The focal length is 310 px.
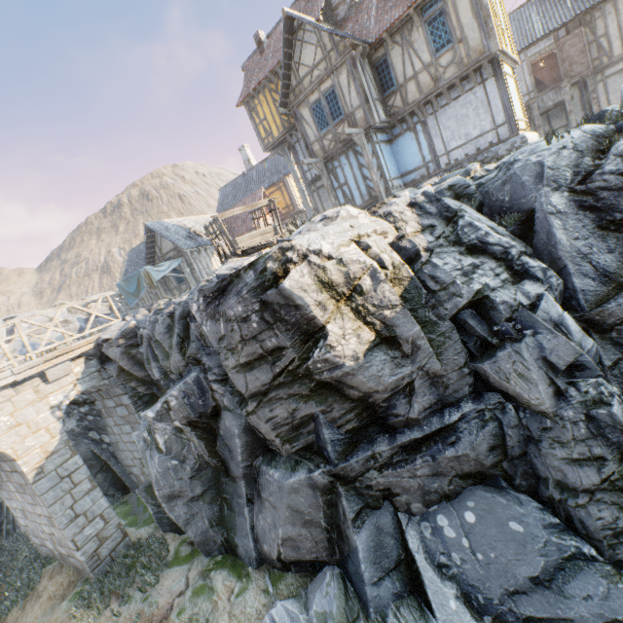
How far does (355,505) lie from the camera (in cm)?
650

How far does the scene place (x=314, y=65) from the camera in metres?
14.4

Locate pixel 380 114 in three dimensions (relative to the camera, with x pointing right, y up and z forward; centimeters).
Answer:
(307, 881, 1392)

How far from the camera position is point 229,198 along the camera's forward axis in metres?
32.6

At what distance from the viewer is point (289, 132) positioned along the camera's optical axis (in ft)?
61.0

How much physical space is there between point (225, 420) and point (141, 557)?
570 centimetres

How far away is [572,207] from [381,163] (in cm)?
905

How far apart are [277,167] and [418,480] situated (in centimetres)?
2897

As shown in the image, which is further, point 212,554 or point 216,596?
point 212,554

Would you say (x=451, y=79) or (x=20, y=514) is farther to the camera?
(x=451, y=79)

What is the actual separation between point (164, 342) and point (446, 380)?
679 centimetres

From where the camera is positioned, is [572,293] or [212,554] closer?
[572,293]

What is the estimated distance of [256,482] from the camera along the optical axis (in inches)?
286

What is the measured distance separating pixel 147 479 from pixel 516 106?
69.2 feet

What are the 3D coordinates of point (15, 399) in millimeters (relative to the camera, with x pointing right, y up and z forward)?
(-7798, -2318, 8195)

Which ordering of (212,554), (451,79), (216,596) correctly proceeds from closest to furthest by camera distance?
(216,596)
(212,554)
(451,79)

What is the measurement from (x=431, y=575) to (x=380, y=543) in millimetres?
1029

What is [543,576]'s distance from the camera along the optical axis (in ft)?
17.6

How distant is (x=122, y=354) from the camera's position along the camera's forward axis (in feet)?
30.1

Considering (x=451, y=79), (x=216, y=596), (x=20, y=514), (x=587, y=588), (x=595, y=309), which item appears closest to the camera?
(x=587, y=588)

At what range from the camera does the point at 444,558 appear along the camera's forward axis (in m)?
6.12

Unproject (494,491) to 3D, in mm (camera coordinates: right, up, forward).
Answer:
(3633, -3556, 6168)

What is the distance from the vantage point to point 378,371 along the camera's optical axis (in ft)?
20.2
